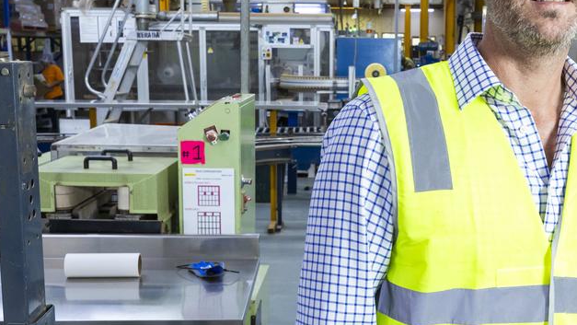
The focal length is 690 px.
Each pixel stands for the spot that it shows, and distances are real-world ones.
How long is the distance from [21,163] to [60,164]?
170cm

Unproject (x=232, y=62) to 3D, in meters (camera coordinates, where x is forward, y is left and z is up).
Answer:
(6.98, 0.55, 1.00)

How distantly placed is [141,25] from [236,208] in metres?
3.65

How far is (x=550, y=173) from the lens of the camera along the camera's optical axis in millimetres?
1057

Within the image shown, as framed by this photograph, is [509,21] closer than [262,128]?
Yes

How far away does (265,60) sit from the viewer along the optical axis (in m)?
6.71

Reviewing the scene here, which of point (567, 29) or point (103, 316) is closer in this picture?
point (567, 29)

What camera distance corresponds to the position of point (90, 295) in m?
2.17

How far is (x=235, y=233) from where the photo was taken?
8.59ft

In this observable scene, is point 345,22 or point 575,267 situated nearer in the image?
point 575,267

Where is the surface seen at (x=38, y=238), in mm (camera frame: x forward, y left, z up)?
(1071, 374, -115)

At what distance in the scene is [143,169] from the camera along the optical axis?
8.48ft

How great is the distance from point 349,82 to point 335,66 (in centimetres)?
173

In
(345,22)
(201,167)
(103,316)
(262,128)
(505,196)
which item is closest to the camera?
(505,196)

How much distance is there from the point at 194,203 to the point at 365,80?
165 centimetres

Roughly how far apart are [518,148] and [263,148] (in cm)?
370

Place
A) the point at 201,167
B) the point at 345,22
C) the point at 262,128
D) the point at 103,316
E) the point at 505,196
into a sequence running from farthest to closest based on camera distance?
the point at 345,22
the point at 262,128
the point at 201,167
the point at 103,316
the point at 505,196

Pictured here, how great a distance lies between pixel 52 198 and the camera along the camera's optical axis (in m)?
2.58

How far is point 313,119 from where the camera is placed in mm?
7340

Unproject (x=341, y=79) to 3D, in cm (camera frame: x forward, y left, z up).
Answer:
(596, -47, 72)

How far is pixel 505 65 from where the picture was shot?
3.62 feet

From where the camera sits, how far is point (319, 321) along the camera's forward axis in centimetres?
101

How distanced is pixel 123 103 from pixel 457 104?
494 cm
